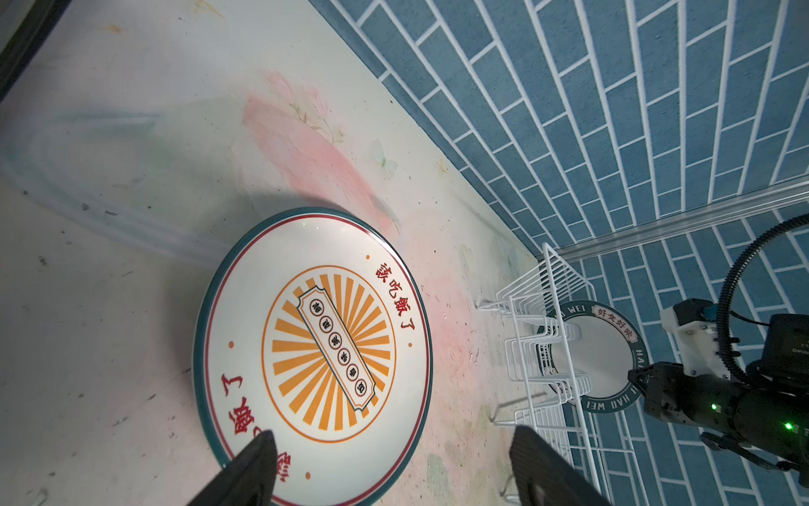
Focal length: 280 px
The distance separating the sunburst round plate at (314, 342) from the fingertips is 0.13 m.
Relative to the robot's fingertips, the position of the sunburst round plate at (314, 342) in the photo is higher.
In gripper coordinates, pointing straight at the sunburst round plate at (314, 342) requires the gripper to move down.
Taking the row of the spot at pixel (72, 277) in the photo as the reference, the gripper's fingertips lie below it.
